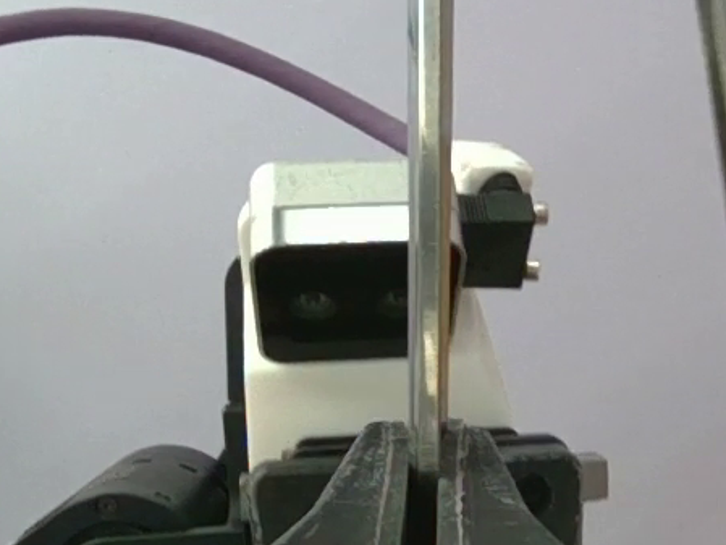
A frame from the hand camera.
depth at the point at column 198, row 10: 59.9 centimeters
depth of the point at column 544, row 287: 57.9 centimeters
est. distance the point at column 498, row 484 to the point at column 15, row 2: 58.1 centimeters
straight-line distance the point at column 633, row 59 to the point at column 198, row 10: 24.2 centimeters
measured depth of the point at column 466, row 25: 56.5 centimeters
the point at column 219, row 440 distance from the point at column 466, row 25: 28.6 centimeters
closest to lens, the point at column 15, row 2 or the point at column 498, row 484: The point at column 498, row 484
